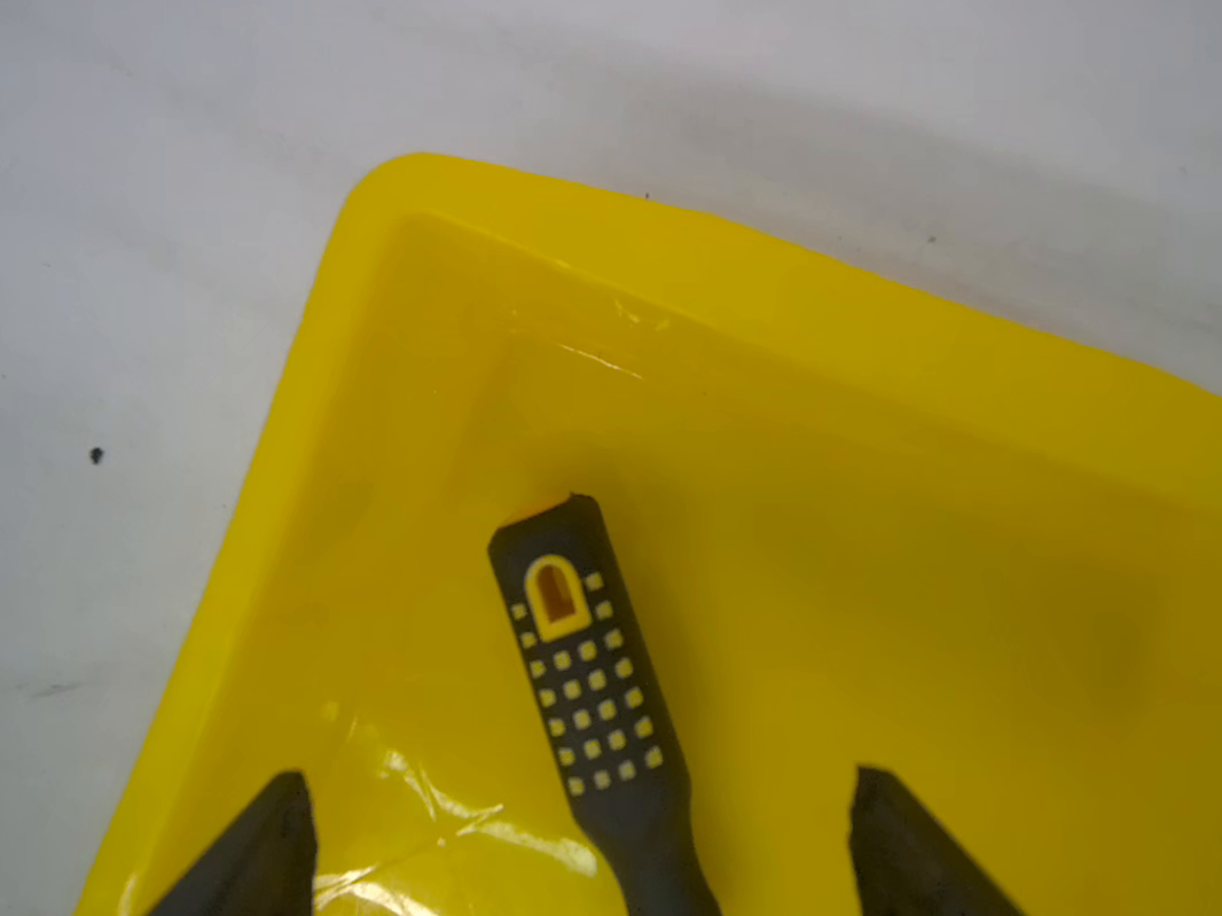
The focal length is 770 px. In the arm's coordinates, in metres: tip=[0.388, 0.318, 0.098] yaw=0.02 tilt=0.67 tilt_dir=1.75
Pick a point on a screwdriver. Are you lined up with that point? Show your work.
Screwdriver: pixel (564, 595)
Spot straight below the gripper: (626, 756)
Gap right in the picture ≈ -0.012 m
Gap up in the picture ≈ 0.027 m
Picture right, in the arm's axes = (cos(yaw), sin(yaw)) = (cos(0.02), sin(0.02)) = (1.000, 0.020)
Picture up, in the arm's axes = (-sin(yaw), cos(yaw)) = (-0.020, 1.000)
Move = gap right × picture right + gap up × picture up = -0.012 × (1.000, 0.020) + 0.027 × (-0.020, 1.000) = (-0.013, 0.027) m
Target = tip + move = (0.388, 0.318) + (-0.013, 0.027) = (0.375, 0.345) m
Distance to move = √((-0.013)² + 0.027²) = 0.030 m
Lined up (within 0.02 m)? 0.030 ≥ 0.02, so no
